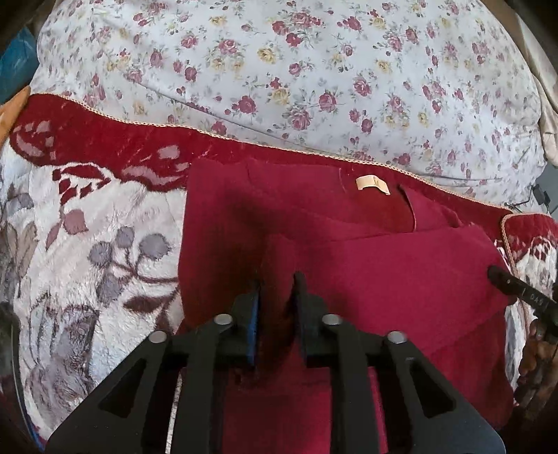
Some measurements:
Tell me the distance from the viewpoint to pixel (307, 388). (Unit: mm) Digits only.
96
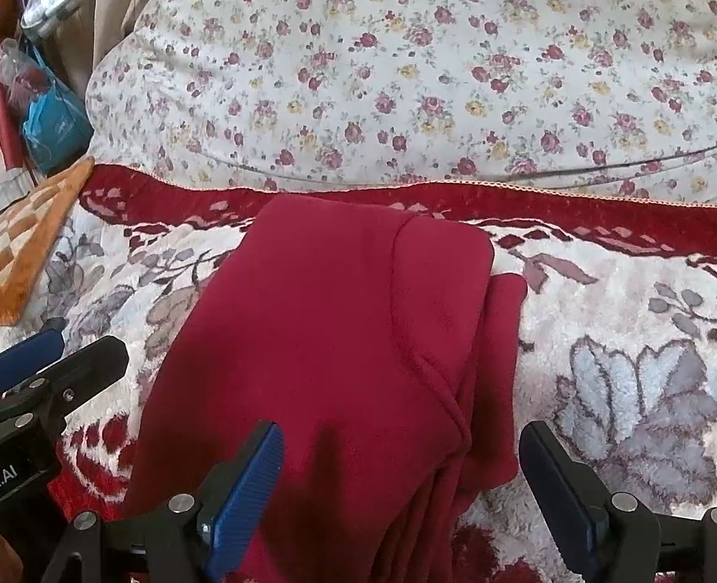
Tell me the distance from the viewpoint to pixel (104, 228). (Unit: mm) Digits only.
497
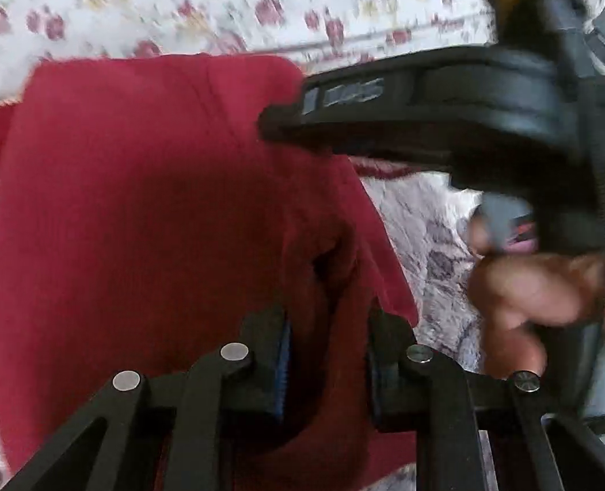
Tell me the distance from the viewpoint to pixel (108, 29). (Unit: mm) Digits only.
223
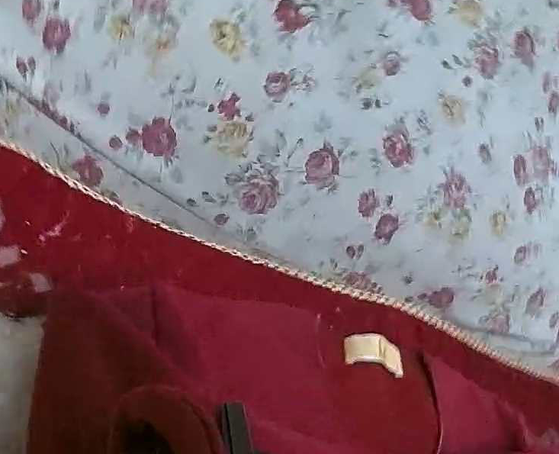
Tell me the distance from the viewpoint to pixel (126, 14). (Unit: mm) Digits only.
259
